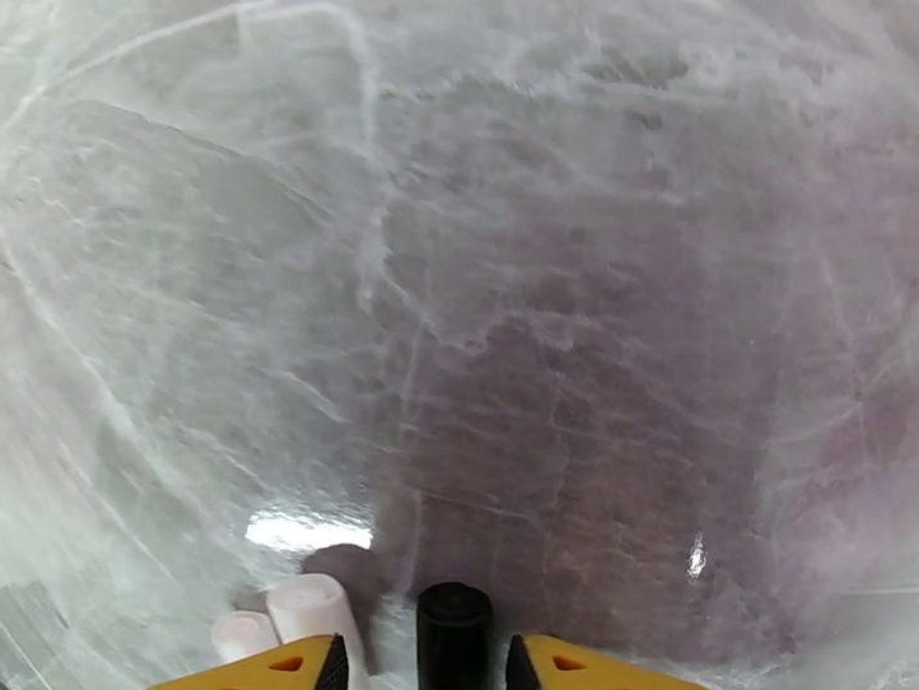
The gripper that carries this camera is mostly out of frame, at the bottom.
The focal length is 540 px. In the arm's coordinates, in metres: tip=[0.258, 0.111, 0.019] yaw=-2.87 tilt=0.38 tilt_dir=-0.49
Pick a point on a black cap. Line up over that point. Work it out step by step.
Black cap: pixel (453, 663)
Where the gripper would land: (437, 656)
Offset right in the image ≈ 0.004 m
Offset up in the image ≈ -0.001 m
Image right, in the arm's axes = (cos(yaw), sin(yaw)) = (cos(-2.87), sin(-2.87)) = (-0.963, -0.268)
Image up, in the arm's axes = (-sin(yaw), cos(yaw)) = (0.268, -0.963)
Move = offset right × image right + offset up × image up = 0.004 × (-0.963, -0.268) + (-0.001) × (0.268, -0.963) = (-0.004, 0.000) m
Target = tip + move = (0.258, 0.111) + (-0.004, 0.000) = (0.254, 0.111) m
Distance to move = √((-0.004)² + 0.000²) = 0.004 m
Lined up to begin with (within 0.02 m)? 0.004 < 0.02, so yes
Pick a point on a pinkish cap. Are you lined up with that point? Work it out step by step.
Pinkish cap: pixel (238, 634)
Where the gripper would land: (437, 656)
Offset right in the image ≈ -0.049 m
Offset up in the image ≈ -0.012 m (measured parallel to the ground, though from here the point appears above the landing spot)
Image right, in the arm's axes = (cos(yaw), sin(yaw)) = (cos(-2.87), sin(-2.87)) = (-0.963, -0.268)
Image up, in the arm's axes = (-sin(yaw), cos(yaw)) = (0.268, -0.963)
Move = offset right × image right + offset up × image up = -0.049 × (-0.963, -0.268) + (-0.012) × (0.268, -0.963) = (0.044, 0.025) m
Target = tip + move = (0.258, 0.111) + (0.044, 0.025) = (0.302, 0.136) m
Distance to move = √(0.044² + 0.025²) = 0.051 m
Lined up (within 0.02 m)? 0.051 ≥ 0.02, so no
